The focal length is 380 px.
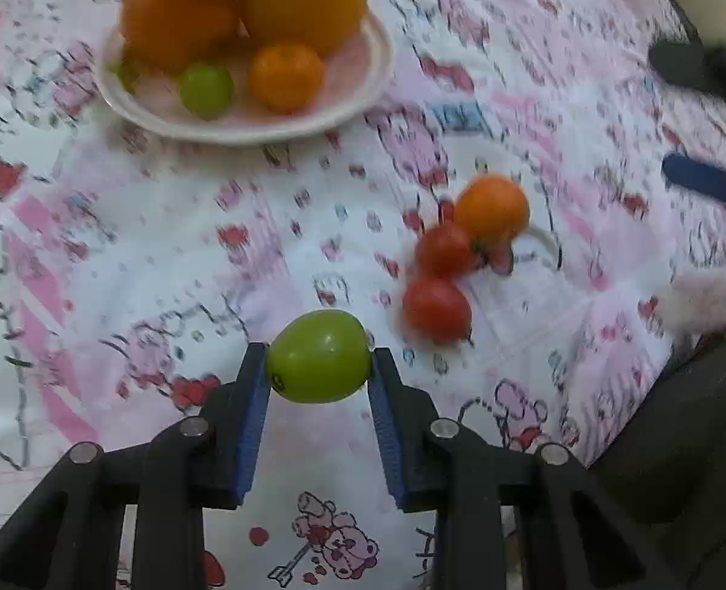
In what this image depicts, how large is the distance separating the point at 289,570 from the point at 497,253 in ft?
0.667

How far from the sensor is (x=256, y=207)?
18.2 centimetres

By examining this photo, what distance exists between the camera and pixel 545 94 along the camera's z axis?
10.43 inches

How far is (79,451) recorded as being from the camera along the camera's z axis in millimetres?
60

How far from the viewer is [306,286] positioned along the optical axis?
180 millimetres

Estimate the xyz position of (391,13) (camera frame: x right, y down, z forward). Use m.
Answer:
(0.032, -0.237, 0.254)

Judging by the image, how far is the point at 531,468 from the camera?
74 mm

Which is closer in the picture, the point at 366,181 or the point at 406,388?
the point at 406,388

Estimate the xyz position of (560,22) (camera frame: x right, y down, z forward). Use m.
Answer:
(0.241, -0.298, 0.299)

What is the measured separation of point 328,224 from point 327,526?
0.151 meters

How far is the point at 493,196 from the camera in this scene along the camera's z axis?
0.186 meters

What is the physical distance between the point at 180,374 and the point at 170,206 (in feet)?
0.281

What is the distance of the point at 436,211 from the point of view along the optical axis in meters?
0.212

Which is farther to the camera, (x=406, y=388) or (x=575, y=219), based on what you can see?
(x=575, y=219)

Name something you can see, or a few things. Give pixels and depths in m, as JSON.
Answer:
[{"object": "plate", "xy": [364, 78], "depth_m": 0.208}, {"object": "green fruit", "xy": [318, 356], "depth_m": 0.109}]

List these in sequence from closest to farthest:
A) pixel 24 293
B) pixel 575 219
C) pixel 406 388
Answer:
pixel 406 388
pixel 24 293
pixel 575 219

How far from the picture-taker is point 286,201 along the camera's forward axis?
18.9cm

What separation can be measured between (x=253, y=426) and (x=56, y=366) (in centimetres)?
12.5
